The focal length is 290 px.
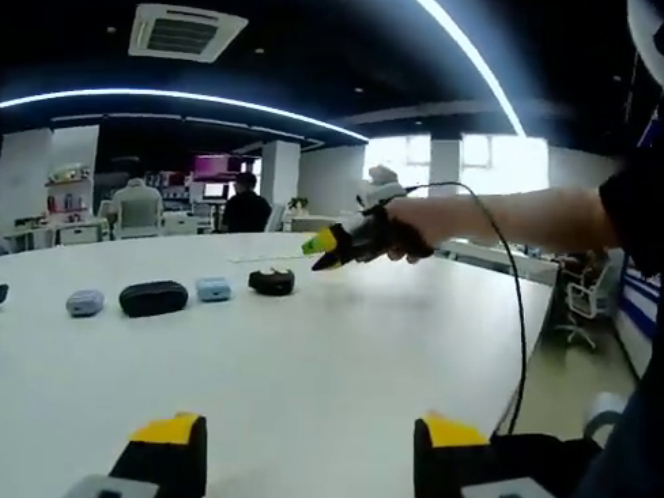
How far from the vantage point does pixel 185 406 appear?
0.152 metres

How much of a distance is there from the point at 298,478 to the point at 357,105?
494.0 cm

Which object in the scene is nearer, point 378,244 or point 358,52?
point 378,244

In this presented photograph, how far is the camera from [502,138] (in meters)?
3.952

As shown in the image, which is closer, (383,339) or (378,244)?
(383,339)

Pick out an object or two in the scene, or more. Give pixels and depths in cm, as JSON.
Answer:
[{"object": "black oval case", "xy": [153, 297], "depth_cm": 28.9}, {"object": "grey-blue case", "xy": [85, 302], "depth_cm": 24.6}, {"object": "pale blue case", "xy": [214, 289], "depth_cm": 35.6}, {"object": "white table", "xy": [317, 376], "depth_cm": 21.4}, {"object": "dark earbud case", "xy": [271, 282], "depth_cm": 40.5}]

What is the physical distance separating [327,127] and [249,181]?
3294mm

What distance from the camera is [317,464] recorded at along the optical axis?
4.83 inches

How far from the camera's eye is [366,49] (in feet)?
8.690

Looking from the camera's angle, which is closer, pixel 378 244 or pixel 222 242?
pixel 378 244

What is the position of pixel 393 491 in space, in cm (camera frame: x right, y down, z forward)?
(3.5, 12.1, 10.5)

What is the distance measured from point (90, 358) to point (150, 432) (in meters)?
0.181

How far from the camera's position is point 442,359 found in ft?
0.834

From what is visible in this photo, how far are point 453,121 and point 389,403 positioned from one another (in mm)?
5290

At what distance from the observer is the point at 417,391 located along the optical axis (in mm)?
201

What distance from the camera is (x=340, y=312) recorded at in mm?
366

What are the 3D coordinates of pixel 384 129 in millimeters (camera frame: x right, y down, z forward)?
(1075, -2412, 5399)

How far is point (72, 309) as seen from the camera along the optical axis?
0.768ft
